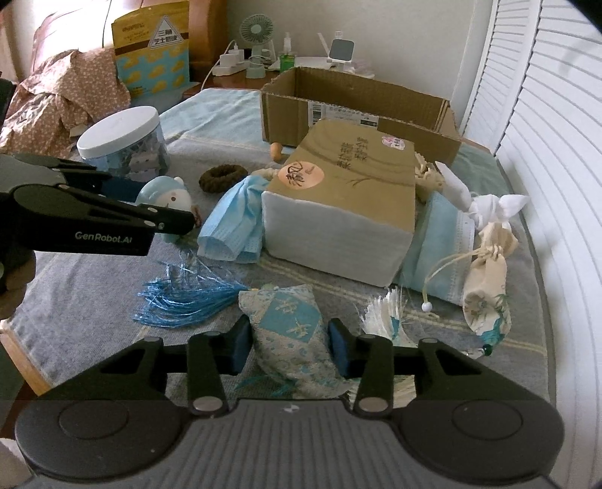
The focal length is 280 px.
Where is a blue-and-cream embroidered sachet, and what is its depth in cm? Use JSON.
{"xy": [291, 334], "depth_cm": 12.6}
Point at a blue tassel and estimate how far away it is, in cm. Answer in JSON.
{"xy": [184, 295], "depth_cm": 18.5}
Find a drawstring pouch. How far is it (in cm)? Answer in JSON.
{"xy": [485, 289], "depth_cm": 13.8}
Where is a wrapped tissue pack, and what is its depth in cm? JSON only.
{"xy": [342, 203], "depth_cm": 16.1}
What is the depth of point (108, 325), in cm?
16.9
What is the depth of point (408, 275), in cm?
18.4
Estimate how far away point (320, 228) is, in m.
0.17
